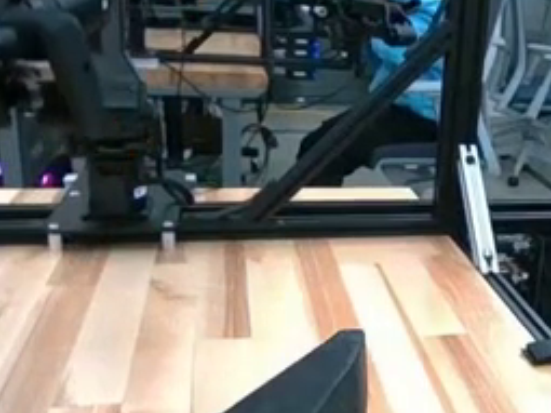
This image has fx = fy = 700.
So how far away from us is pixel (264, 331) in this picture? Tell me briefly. Pixel (264, 331) is at a depth of 58.3 cm.
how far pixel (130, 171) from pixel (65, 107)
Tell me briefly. The estimated distance from pixel (65, 107) to pixel (130, 171) is 33.6 cm.
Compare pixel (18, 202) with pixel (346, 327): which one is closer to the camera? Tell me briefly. Looking at pixel (18, 202) and pixel (346, 327), the camera sits closer to pixel (346, 327).
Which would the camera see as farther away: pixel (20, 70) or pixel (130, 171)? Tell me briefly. Between pixel (20, 70) and pixel (130, 171), the one lying at greater depth is pixel (130, 171).
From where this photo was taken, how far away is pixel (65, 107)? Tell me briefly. The distance from the camera to pixel (65, 107) is 42.0 cm.
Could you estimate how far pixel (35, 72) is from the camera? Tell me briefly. From where the picture was taken, pixel (35, 72) is about 41.3 cm away.
